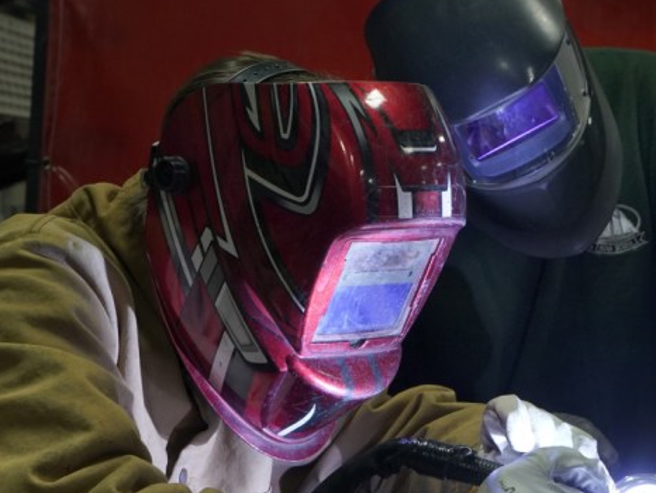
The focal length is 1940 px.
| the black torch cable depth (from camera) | 6 feet. |
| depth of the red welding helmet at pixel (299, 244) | 5 feet. |
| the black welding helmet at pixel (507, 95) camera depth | 6 feet. |
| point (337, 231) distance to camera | 5 feet. |
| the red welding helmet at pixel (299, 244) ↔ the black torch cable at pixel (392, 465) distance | 1 foot. |
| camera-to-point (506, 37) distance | 6 feet. |
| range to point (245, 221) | 5 feet. |
